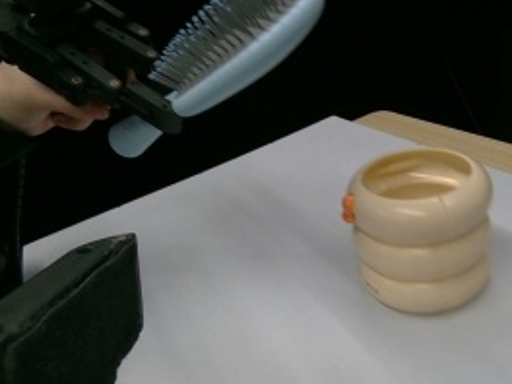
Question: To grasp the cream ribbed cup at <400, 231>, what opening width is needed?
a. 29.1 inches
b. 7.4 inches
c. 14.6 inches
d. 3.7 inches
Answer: d.

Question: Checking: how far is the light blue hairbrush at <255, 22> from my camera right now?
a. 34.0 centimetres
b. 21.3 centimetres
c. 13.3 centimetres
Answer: b.

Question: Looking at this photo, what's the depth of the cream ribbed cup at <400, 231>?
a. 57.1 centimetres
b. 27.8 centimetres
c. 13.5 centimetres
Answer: b.

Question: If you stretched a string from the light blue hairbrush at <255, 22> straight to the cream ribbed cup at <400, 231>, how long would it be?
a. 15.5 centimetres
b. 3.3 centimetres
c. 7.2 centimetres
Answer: a.

